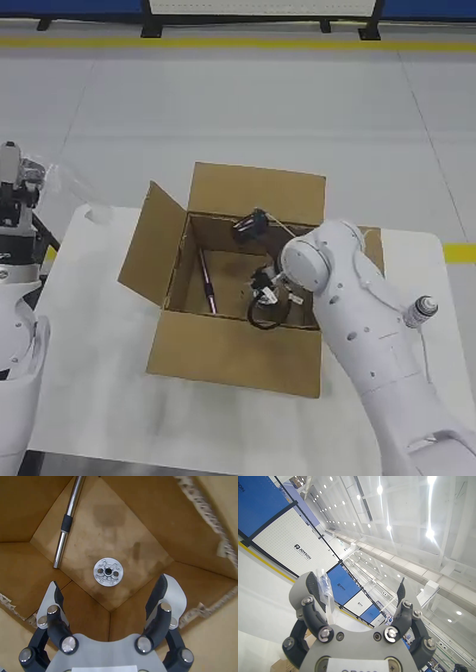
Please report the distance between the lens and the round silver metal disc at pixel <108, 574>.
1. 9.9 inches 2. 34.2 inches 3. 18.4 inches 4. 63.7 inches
1
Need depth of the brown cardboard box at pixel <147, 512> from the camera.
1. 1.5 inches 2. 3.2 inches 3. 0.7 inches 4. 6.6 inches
4
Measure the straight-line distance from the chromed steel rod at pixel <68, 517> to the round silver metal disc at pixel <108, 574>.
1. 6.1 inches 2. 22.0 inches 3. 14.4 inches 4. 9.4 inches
1
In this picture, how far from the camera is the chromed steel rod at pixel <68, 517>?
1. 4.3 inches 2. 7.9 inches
2
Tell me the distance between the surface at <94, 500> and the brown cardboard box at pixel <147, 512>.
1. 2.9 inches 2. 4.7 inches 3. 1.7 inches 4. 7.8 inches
2
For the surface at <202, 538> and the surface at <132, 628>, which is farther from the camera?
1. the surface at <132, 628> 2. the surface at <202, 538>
1
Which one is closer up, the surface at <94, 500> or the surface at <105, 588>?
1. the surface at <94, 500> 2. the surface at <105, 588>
1
